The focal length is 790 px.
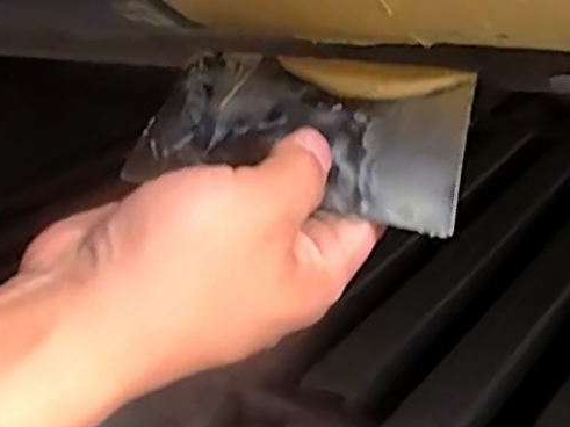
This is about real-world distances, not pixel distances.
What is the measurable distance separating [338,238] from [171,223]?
63mm

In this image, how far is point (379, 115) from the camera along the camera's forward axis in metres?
0.297

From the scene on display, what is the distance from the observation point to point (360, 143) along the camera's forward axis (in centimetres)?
29.3

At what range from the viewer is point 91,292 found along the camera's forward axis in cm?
21.3

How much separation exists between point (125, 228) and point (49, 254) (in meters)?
0.030

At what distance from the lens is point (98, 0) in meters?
0.352

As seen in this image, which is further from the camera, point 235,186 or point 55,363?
point 235,186

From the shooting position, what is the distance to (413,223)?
10.32 inches

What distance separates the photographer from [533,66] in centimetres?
34.6

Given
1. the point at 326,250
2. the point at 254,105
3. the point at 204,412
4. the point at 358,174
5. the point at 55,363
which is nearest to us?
the point at 55,363

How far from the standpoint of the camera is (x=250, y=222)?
0.229 meters

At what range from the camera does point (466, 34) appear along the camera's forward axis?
0.271 meters

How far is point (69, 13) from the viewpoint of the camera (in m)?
0.382

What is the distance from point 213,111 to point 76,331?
0.142 m

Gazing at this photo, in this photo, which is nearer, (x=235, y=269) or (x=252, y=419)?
(x=235, y=269)

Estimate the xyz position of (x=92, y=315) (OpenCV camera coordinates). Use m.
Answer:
(-0.051, 0.027, 0.211)

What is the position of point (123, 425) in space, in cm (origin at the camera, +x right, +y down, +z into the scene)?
(-14.7, 19.3, 72.3)

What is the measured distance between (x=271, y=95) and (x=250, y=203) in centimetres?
10.0

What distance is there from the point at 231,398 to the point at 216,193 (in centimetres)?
57.0

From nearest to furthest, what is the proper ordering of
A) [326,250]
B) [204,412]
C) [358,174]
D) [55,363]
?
[55,363]
[326,250]
[358,174]
[204,412]

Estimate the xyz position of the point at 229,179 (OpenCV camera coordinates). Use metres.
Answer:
(-0.016, -0.010, 0.234)

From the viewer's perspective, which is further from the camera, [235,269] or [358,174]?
[358,174]

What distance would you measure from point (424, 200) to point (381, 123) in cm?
4.3
